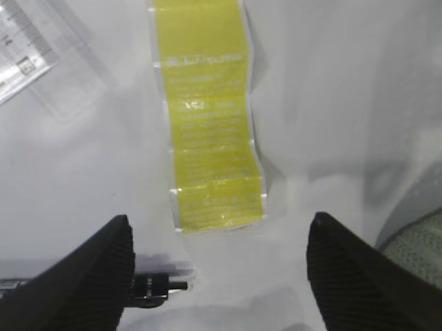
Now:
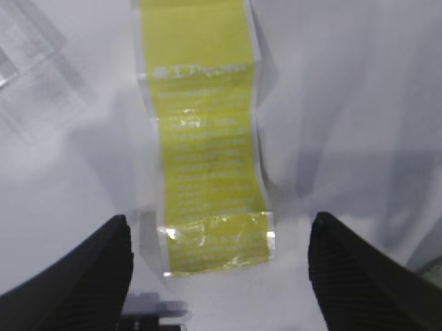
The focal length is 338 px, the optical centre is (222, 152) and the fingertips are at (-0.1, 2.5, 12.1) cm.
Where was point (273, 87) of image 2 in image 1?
[264, 75]
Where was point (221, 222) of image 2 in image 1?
[222, 185]
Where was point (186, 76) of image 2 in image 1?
[192, 64]
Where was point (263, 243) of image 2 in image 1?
[257, 203]
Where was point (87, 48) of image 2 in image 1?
[110, 42]
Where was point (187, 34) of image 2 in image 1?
[193, 29]
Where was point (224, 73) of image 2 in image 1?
[223, 62]
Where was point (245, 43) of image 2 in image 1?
[240, 37]
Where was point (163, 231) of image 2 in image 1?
[174, 193]
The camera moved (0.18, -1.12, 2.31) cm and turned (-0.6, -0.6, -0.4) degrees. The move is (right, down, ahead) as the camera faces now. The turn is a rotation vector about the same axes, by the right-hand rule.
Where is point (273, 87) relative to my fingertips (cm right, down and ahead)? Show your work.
Same point in image 1: (264, 75)
Lens distortion: small
Without the rotation = (264, 75) rotated by (0.6, 0.6, 0.4) degrees = (268, 71)
Disparity in y = 71 − 87 = -16 px
Pixels from centre = 71 − 152 = -81 px
Depth = (focal length × move down − pixels from centre × move ahead) / disparity = (338 × (-1.12) − (-81) × 2.31) / (-16) = (-378.56 − (-187.11)) / (-16) = -191.45 / (-16) = 12.0 cm
Right of the camera = (x − centre x) × depth / focal length = (273 − 222) × 12.0 / 338 = 1.8 cm
Down from the camera = (y − centre y) × depth / focal length = (87 − 152) × 12.0 / 338 = -2.3 cm
From the fingertips = (right, down, depth) − fingertips = (1.8, -2.3, 12.0) − (-0.1, 2.5, 12.1) = (1.9, -4.8, -0.1) cm
Between the fingers? no
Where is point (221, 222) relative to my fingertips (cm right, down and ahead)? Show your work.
Same point in image 1: (222, 185)
Lens distortion: small
Without the rotation = (222, 185) rotated by (0.6, 0.6, 0.4) degrees = (225, 181)
Disparity in y = 181 − 222 = -41 px
Pixels from centre = 181 − 152 = 29 px
Depth = (focal length × move down − pixels from centre × move ahead) / disparity = (338 × (-1.12) − 29 × 2.31) / (-41) = (-378.56 − 66.99) / (-41) = -445.55 / (-41) = 10.9 cm
Right of the camera = (x − centre x) × depth / focal length = (221 − 222) × 10.9 / 338 = 0.0 cm
Down from the camera = (y − centre y) × depth / focal length = (222 − 152) × 10.9 / 338 = 2.3 cm
From the fingertips = (right, down, depth) − fingertips = (0.0, 2.3, 10.9) − (-0.1, 2.5, 12.1) = (0.1, -0.2, -1.2) cm
Between the fingers? yes
